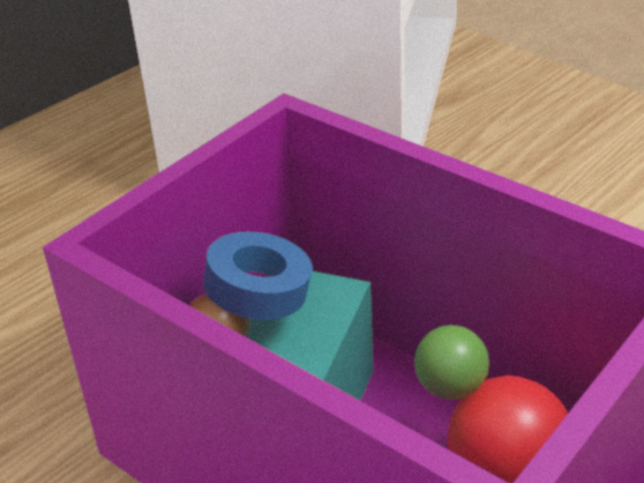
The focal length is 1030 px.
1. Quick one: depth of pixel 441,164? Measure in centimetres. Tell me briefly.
The camera is separated from pixel 441,164 by 60.8 cm.
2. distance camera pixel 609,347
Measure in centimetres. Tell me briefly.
Along the camera's viewing axis, pixel 609,347 is 59.2 cm out.
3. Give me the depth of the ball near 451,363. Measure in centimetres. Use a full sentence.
The range from the camera to the ball near 451,363 is 58.1 cm.
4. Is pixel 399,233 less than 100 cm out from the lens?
yes
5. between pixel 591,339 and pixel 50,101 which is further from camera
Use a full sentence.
Depth comparison of pixel 591,339 and pixel 50,101: the farther is pixel 50,101.
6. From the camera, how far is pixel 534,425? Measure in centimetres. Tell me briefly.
The camera sees pixel 534,425 at a depth of 57.5 cm.
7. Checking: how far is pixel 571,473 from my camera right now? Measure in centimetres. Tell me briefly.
The image puts pixel 571,473 at a depth of 44.1 cm.
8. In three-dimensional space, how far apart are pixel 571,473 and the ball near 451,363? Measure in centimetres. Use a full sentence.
Going straight from pixel 571,473 to the ball near 451,363 covers 14.7 cm.
